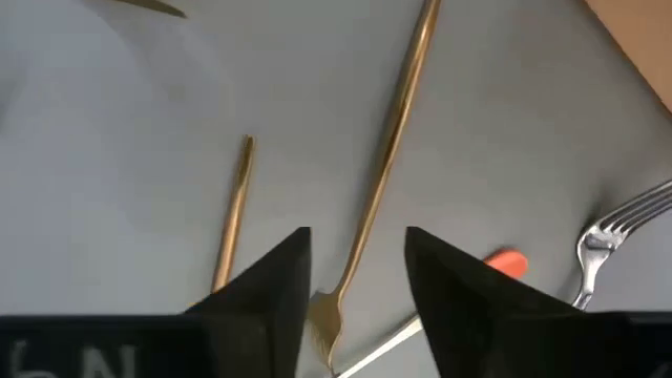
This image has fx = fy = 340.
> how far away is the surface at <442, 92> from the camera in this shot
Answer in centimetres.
approximately 13.2 cm
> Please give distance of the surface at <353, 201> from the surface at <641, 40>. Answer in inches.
approximately 4.8 in
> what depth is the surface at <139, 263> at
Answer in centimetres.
approximately 14.6 cm
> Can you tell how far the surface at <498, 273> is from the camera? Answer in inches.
approximately 2.9 in
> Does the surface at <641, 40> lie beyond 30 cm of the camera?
no
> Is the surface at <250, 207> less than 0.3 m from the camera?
yes
